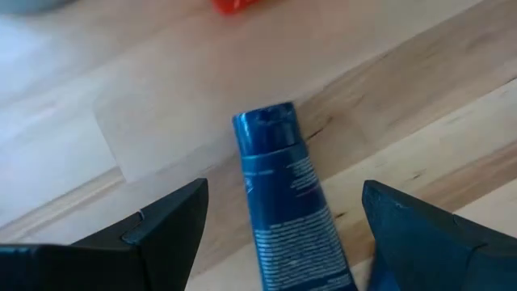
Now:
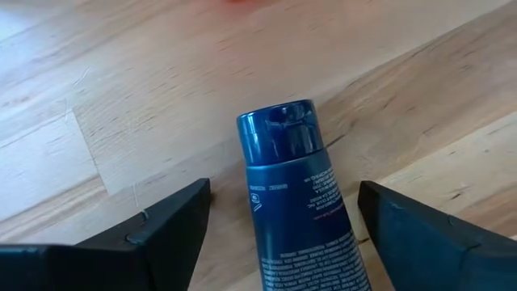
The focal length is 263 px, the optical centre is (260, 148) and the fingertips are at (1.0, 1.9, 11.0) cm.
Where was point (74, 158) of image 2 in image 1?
[97, 153]
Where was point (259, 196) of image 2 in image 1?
[251, 180]
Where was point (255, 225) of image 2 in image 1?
[249, 205]
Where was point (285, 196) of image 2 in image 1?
[272, 180]
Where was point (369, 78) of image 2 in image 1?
[344, 79]
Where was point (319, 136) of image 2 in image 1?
[298, 131]
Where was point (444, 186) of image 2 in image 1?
[406, 169]
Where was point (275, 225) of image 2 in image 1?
[264, 203]
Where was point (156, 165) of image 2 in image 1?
[167, 157]
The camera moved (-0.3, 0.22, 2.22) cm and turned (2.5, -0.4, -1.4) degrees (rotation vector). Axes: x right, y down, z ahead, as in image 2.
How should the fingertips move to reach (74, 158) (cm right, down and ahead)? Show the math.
Same point in image 1: (97, 153)
Lens distortion: small
With the camera's turn undone = (97, 153) rotated by (-2.5, 0.4, 1.4) degrees = (99, 160)
Disparity in x = 99 - 74 = 25 px
Pixels from centre = 99 - 260 = -161 px
Depth = (focal length · move right - pixels from centre · move ahead) / disparity = (263 · (-0.3) - (-161) · 2.22) / 25 = (-78.9 - (-357.42)) / 25 = 278.52 / 25 = 11.1 cm
Right of the camera = (x - centre x) · depth / focal length = (74 - 260) · 11.1 / 263 = -7.9 cm
Down from the camera = (y - centre y) · depth / focal length = (158 - 148) · 11.1 / 263 = 0.4 cm
Offset = (right, down, depth) - fingertips = (-7.9, 0.4, 11.1) - (1.0, 1.9, 11.0) = (-8.9, -1.5, 0.1) cm
Is that point where the fingertips would close? no
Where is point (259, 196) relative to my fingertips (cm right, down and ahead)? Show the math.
Same point in image 1: (251, 180)
Lens distortion: small
With the camera's turn undone = (251, 180) rotated by (-2.5, 0.4, 1.4) degrees = (252, 191)
Disparity in x = 252 - 259 = -7 px, too small to triangulate
Depth by eye ≈ 9.1 cm
Right of the camera = (x - centre x) · depth / focal length = (259 - 260) · 9.1 / 263 = 0.0 cm
Down from the camera = (y - centre y) · depth / focal length = (196 - 148) · 9.1 / 263 = 1.7 cm
Offset = (right, down, depth) - fingertips = (0.0, 1.7, 9.1) - (1.0, 1.9, 11.0) = (-1.0, -0.2, -1.9) cm
Is that point where the fingertips would close? yes
